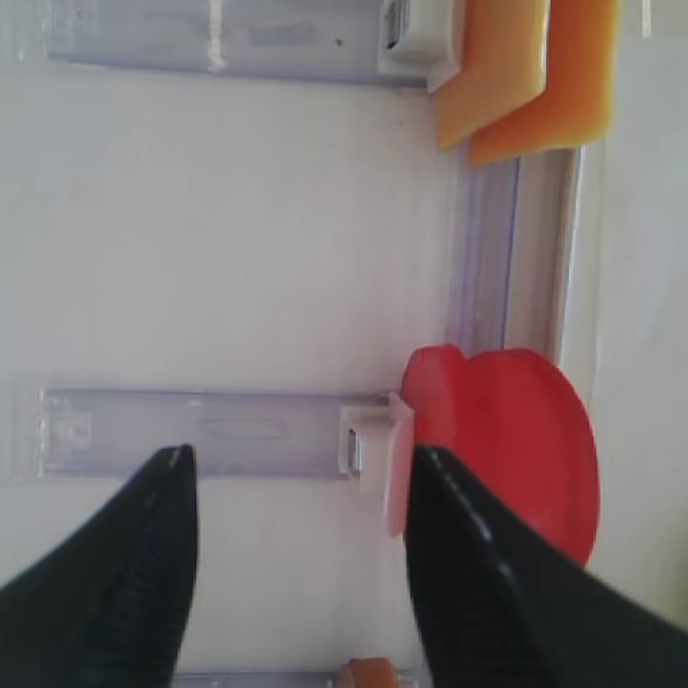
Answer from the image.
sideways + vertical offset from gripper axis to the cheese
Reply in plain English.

In the wrist camera view, aligning the jaws with the cheese takes a move of 5.9 cm to the right and 6.1 cm up.

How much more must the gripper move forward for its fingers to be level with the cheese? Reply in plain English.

Moving straight along its axis, the tool tip reaches the level of the cheese after 8.8 cm.

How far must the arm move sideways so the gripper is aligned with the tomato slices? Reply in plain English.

The arm's lateral step to align the jaws with the tomato slices is 6.4 cm to the right.

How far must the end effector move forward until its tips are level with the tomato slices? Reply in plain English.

Along the tool axis, the tomato slices sits beyond the tool tip by 7.9 cm.

